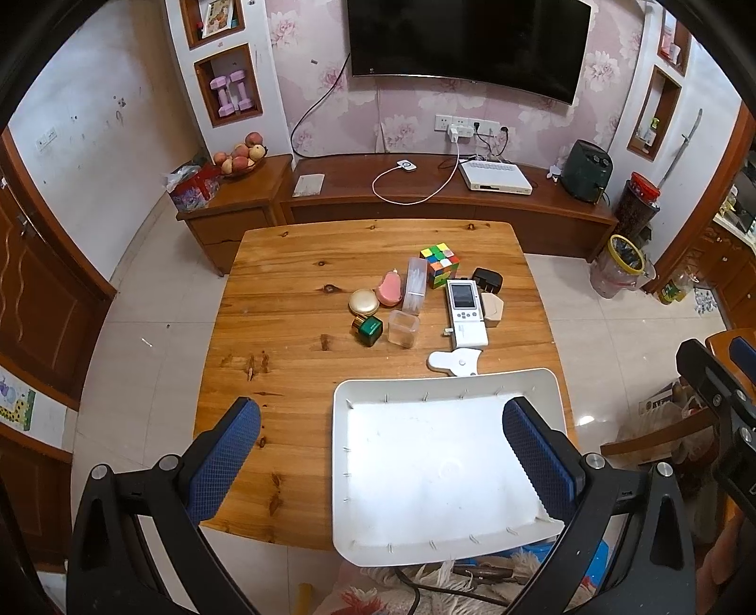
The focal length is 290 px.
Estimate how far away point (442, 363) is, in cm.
43.4
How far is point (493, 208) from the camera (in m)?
1.143
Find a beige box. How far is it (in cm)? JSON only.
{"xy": [492, 309], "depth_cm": 47.4}
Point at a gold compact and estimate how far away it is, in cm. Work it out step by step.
Position in the image: (364, 302)
Opposite edges: (348, 302), (378, 302)
Size in the image = 378 - 348 = 30 px
Real size ≈ 5.1 cm
Depth = focal length · real size / size in the image = 290 · 5.1 / 30 = 49.3 cm
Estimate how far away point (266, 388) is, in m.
0.433
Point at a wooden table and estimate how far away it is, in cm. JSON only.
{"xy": [293, 265], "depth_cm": 56.3}
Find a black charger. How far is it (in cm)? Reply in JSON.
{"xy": [487, 279], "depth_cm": 50.8}
